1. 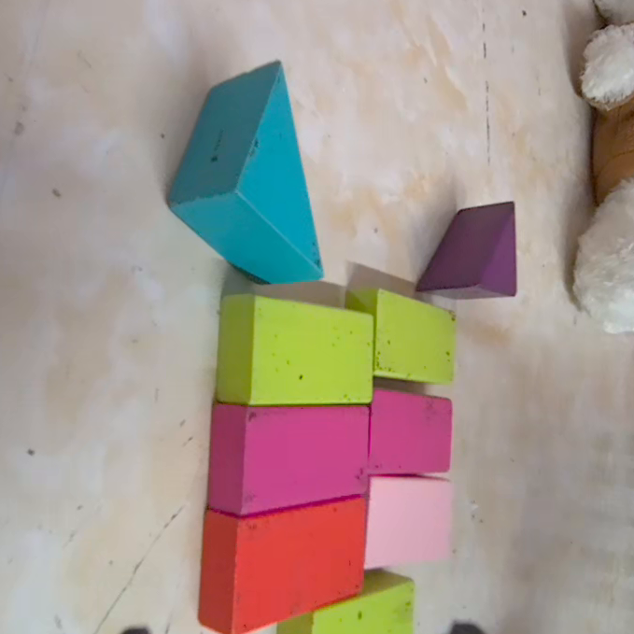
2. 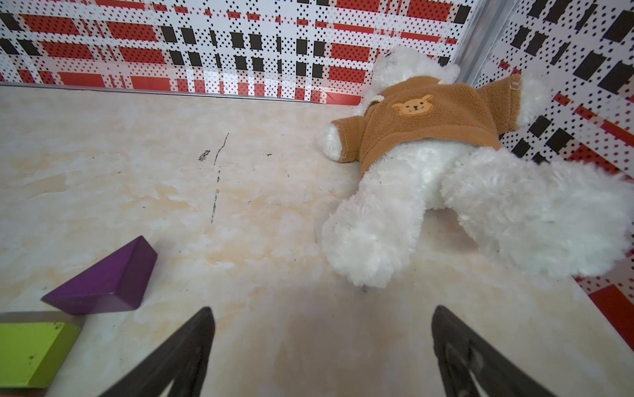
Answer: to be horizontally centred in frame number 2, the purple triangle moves right.
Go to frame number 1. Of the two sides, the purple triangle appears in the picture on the right.
